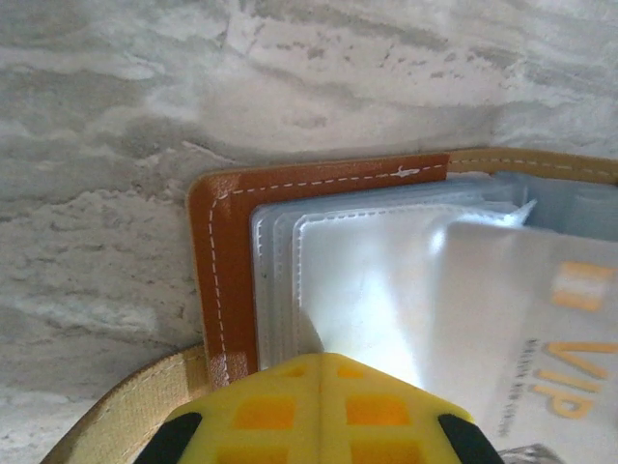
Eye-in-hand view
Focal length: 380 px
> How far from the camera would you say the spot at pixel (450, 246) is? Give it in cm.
8.1 centimetres
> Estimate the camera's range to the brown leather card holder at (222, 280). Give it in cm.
7.6 centimetres
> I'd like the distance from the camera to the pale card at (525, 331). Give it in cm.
8.2 centimetres
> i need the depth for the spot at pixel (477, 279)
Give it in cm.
8.2 centimetres
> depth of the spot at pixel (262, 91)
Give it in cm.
6.7 centimetres
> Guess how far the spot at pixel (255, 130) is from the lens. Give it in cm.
7.0 centimetres
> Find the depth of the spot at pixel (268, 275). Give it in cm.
7.6 centimetres
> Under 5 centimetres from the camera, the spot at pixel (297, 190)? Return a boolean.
false
